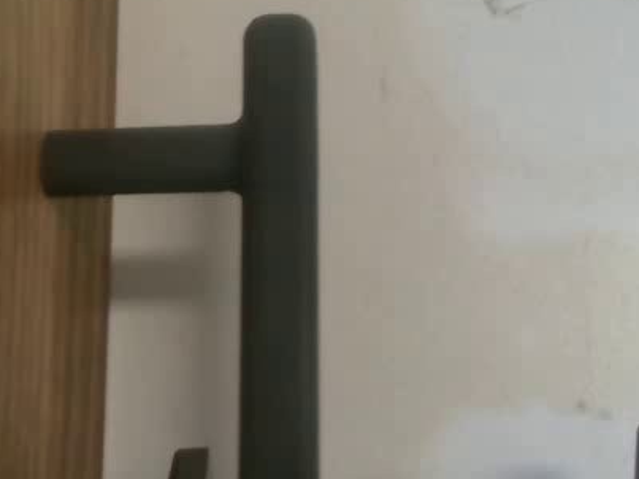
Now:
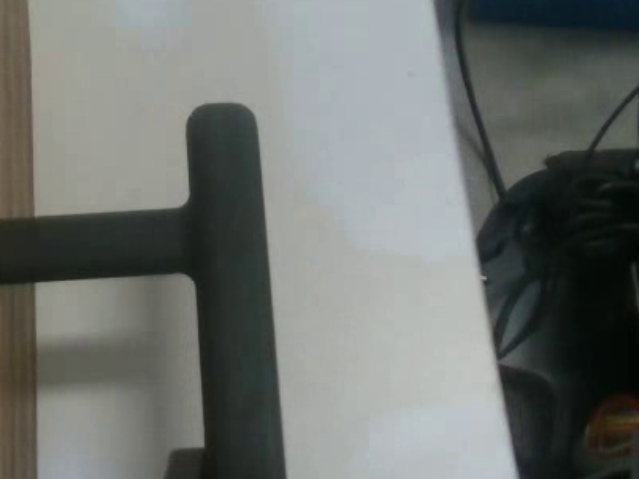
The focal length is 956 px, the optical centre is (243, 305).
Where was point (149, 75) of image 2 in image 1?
out of view
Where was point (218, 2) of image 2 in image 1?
out of view
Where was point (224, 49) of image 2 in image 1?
out of view
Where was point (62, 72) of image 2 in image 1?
out of view
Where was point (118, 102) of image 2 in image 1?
out of view
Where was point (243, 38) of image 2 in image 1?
out of view
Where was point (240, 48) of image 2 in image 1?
out of view
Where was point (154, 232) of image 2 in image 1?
moved
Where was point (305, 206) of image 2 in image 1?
out of view
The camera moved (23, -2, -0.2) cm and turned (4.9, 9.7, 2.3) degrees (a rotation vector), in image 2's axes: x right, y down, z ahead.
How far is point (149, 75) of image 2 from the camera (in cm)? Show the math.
Match in image 1: out of view, so can't triangulate
Estimated depth ≈ 27.7 cm
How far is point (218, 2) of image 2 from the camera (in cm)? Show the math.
Match in image 1: out of view, so can't triangulate
Estimated depth ≈ 28.4 cm
